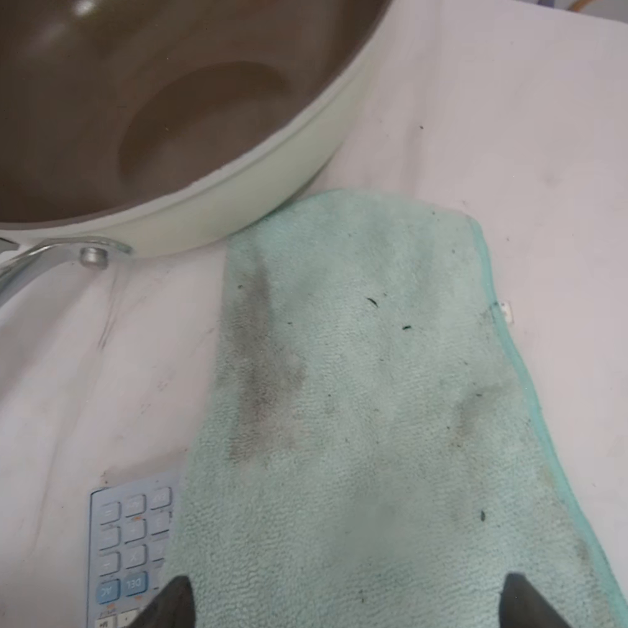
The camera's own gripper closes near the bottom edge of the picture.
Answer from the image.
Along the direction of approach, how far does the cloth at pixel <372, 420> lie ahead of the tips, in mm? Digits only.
112
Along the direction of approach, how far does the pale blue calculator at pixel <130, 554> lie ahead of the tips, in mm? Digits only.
70
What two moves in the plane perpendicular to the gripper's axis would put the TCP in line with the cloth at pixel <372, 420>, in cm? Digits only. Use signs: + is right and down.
+1.1, +3.0
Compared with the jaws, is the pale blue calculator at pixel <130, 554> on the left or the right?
left
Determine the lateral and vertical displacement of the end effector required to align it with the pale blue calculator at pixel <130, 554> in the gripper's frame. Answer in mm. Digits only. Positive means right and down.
-99, +69
